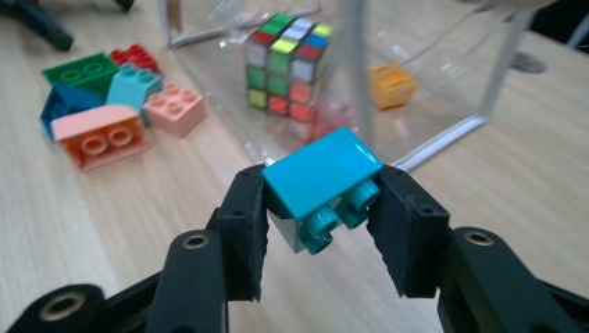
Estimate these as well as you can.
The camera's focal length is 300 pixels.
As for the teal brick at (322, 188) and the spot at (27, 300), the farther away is the spot at (27, 300).
